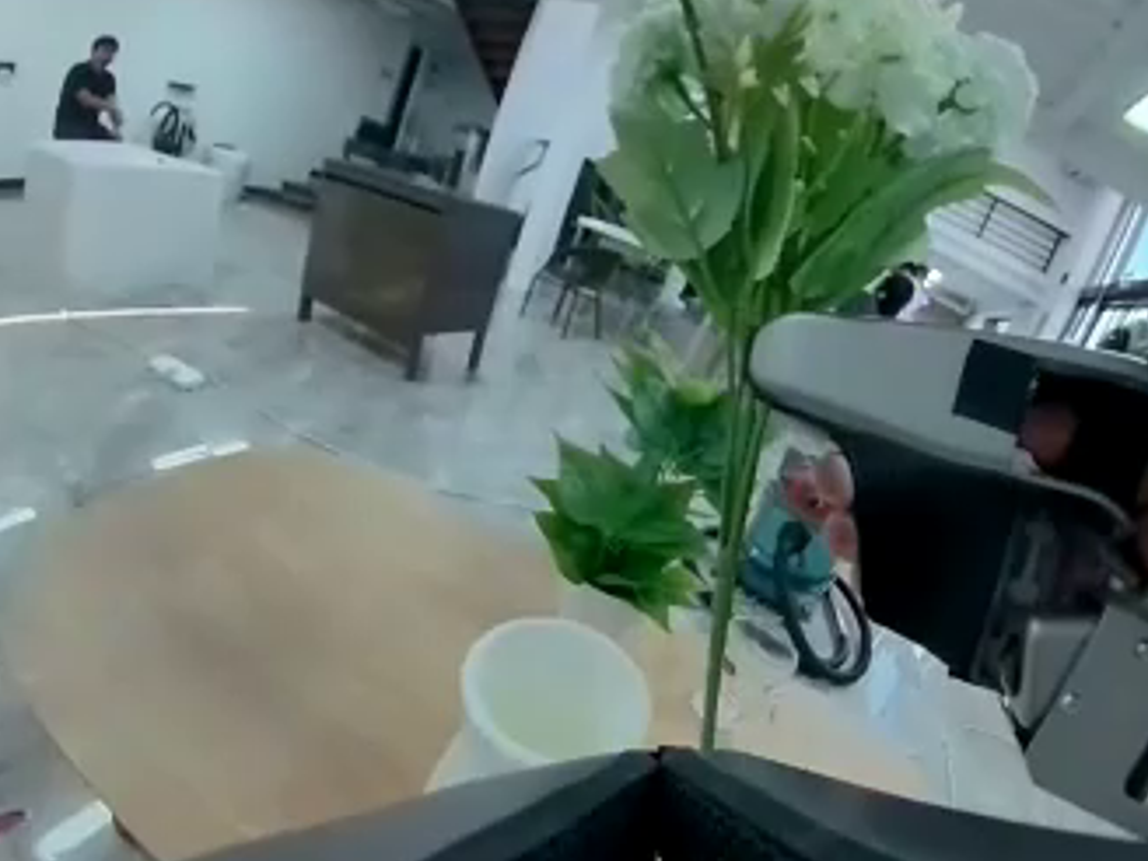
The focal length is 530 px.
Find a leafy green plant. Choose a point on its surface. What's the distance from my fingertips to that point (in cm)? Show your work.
Where the fingertips would meet: pixel (691, 729), depth: about 11.0 cm
Leafy green plant: pixel (617, 533), depth: about 46.7 cm
Ahead = object depth - fingertip depth = 46.7 - 11.0 = 35.7 cm
Right of the fingertips: about -4.1 cm
Down from the fingertips: about -1.1 cm
Distance = sqrt(ahead^2 + right^2 + down^2) = sqrt(35.7^2 + (-4.1)^2 + (-1.1)^2) = 36.0 cm
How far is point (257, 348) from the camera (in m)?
1.772
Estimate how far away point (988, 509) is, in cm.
13.0
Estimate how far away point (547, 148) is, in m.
4.105
